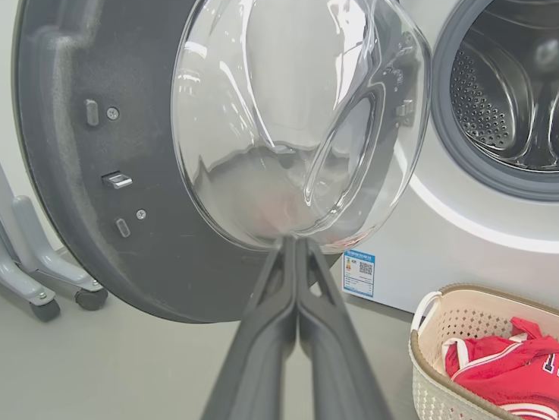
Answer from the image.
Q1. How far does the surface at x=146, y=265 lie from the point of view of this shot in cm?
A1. 29.1 cm.

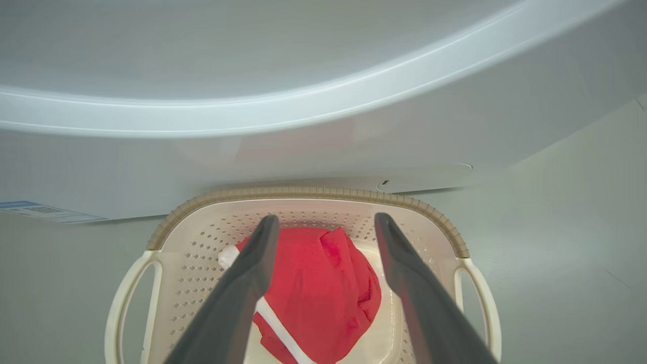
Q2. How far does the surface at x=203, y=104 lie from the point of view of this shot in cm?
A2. 15.7 cm.

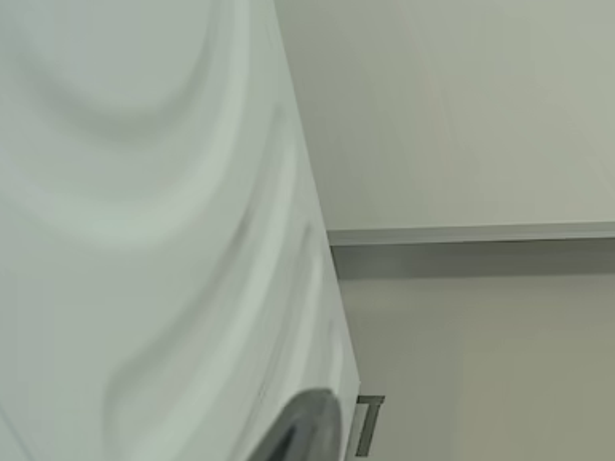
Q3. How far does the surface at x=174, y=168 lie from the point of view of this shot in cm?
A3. 42.2 cm.

